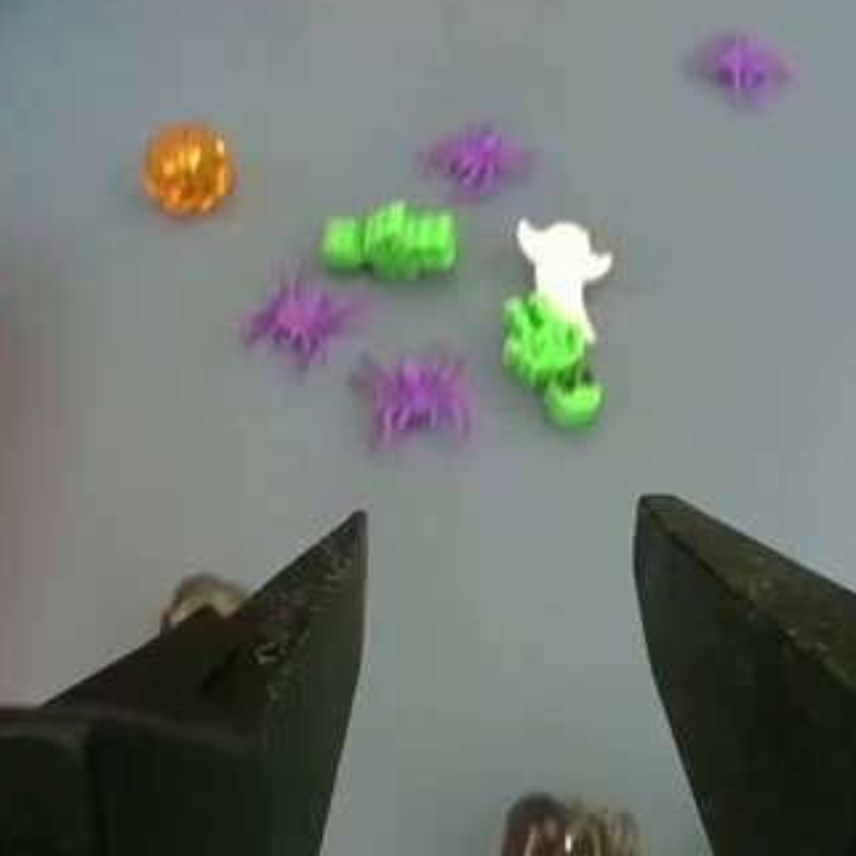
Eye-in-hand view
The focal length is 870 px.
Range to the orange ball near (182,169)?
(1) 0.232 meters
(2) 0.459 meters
1
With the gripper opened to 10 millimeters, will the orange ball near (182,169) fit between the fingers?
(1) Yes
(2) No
2
